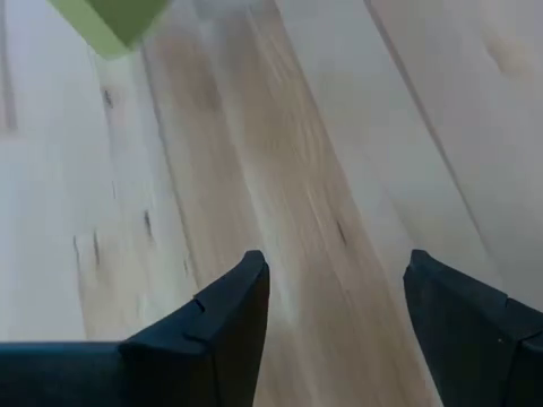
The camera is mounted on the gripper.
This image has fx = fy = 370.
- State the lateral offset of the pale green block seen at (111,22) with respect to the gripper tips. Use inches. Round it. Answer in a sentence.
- The horizontal offset in the image from the tool tip to the pale green block seen at (111,22) is 3 inches left.
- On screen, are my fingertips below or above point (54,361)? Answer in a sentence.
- In the frame, the fingertips are above point (54,361).
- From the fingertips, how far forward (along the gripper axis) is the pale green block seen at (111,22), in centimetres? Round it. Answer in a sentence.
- Along where the gripper points, the separation between its tips and the pale green block seen at (111,22) is 5 centimetres.
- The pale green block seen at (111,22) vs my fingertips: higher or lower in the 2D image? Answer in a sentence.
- The pale green block seen at (111,22) is higher in the 2D image.
